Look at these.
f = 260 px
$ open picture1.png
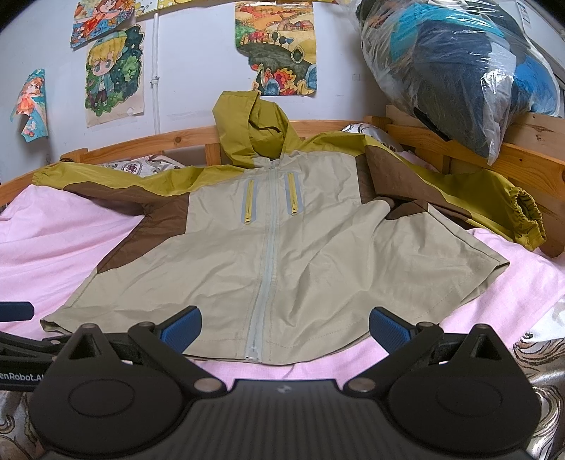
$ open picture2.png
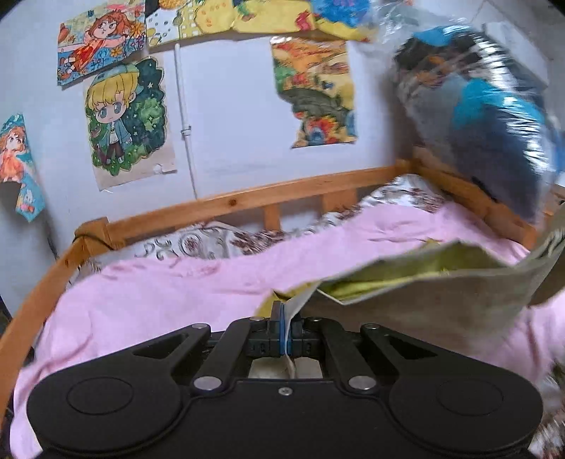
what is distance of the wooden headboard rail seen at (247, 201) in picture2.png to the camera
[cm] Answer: 73.1
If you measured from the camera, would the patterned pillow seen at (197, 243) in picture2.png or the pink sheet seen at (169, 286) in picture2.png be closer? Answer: pink sheet
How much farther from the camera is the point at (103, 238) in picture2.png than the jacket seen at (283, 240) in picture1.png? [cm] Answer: 18.1
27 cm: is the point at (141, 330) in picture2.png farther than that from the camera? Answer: Yes.
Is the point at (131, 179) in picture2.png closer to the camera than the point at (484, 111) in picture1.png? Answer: No.
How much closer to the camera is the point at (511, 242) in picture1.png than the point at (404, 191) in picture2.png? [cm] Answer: 48.0
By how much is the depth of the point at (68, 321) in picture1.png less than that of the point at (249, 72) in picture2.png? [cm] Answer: 41.8
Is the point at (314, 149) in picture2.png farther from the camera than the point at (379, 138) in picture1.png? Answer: Yes.
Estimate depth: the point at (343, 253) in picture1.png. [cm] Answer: 34.2
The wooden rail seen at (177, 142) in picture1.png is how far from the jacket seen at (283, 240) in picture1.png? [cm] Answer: 53.3
